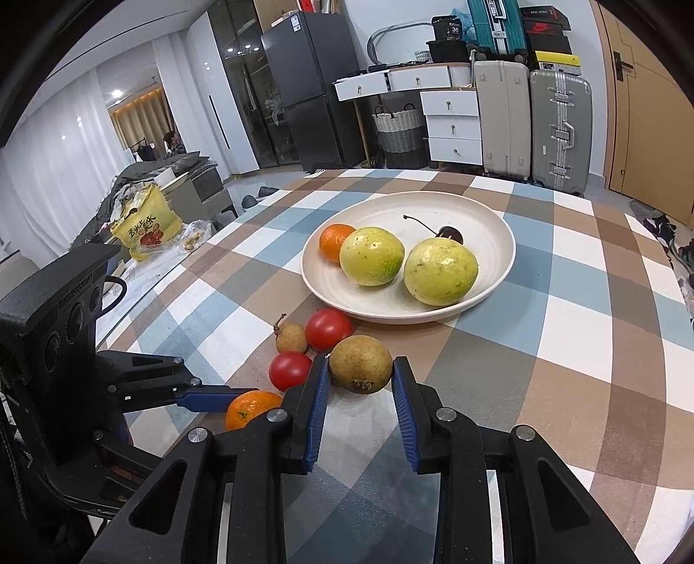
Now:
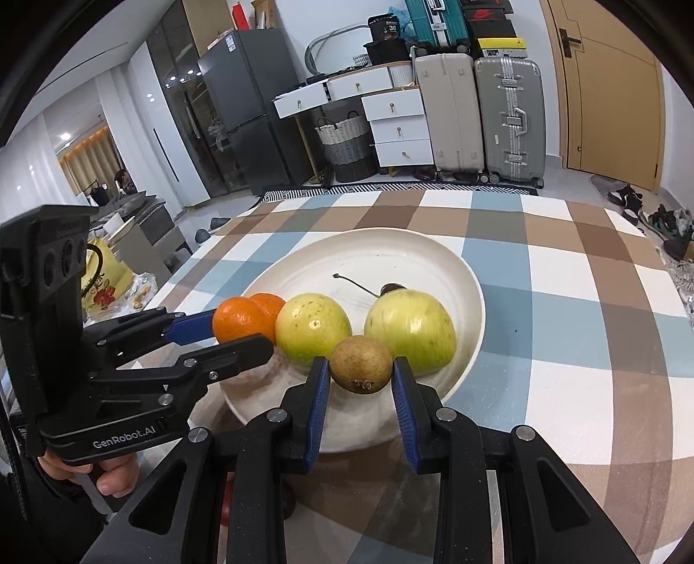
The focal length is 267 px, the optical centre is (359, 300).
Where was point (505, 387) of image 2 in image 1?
[528, 309]
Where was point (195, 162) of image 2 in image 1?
[248, 132]
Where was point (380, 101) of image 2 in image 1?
[438, 97]
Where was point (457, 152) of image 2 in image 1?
[505, 157]
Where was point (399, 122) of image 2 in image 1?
[454, 121]
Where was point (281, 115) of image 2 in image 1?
[340, 98]
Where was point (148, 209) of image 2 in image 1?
[200, 169]
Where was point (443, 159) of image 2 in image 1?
[491, 161]
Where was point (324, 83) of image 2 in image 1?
[385, 73]
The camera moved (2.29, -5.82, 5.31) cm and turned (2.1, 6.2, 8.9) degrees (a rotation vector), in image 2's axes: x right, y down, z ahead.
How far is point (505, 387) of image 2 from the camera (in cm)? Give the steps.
Same point in image 1: (528, 309)
Lens distortion: too large to triangulate
Estimated depth ≈ 13.9 cm
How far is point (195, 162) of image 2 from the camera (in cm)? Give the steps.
Same point in image 1: (248, 132)
Lens distortion: too large to triangulate
Estimated depth ≈ 219.0 cm
